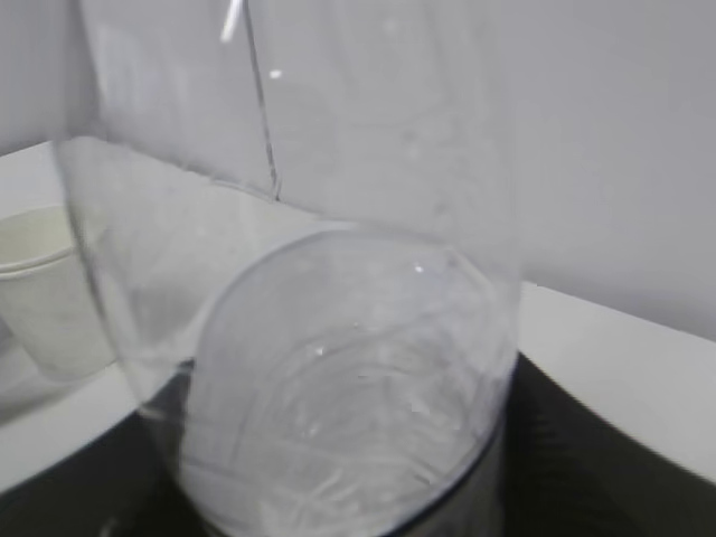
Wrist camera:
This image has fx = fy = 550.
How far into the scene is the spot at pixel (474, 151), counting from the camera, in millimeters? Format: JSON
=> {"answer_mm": 370}
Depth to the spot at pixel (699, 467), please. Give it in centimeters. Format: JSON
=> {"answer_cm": 25.0}
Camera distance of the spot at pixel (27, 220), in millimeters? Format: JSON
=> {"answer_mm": 348}
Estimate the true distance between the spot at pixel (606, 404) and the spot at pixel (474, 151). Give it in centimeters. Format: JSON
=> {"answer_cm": 17.6}
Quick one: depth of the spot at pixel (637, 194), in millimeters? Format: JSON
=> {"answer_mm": 321}
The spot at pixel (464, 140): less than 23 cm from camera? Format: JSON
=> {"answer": false}
